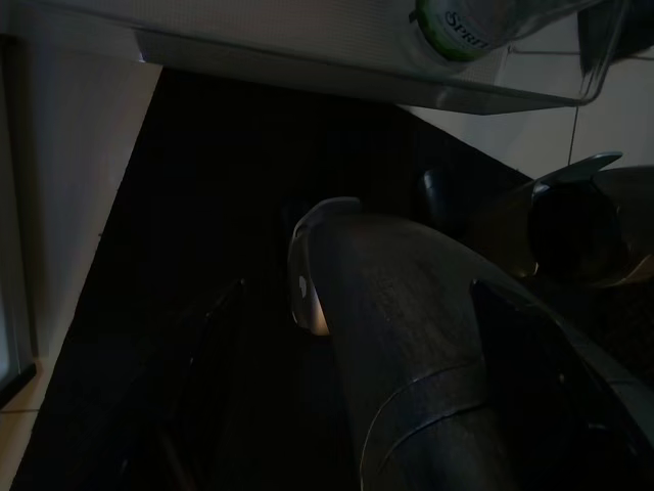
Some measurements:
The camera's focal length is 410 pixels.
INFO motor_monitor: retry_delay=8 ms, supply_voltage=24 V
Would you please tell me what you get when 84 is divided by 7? It is 12.
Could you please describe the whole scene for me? The scene is very dark, with a large grey curved object reaching in from the lower right over a black surface. A clear container with a Sprite bottle in it is at the top, and another curved, shiny object is on the right. Pale, tile-like surfaces show at the left and upper right.
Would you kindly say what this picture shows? It is a dim view of a large grey curved object over a black surface, with a clear container holding a Sprite bottle at the top.
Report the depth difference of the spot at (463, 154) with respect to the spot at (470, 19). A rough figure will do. The depth of the spot at (463, 154) exceeds that of the spot at (470, 19) by 18 inches.
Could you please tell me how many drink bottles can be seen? There is one drink bottle in view.
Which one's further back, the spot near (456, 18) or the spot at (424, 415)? Of the spot near (456, 18) and the spot at (424, 415), the more remote from the camera is the spot near (456, 18).
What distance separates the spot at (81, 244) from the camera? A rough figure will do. Measured from the camera, the spot at (81, 244) is 22 inches away.
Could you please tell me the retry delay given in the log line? The retry delay is 8 ms.
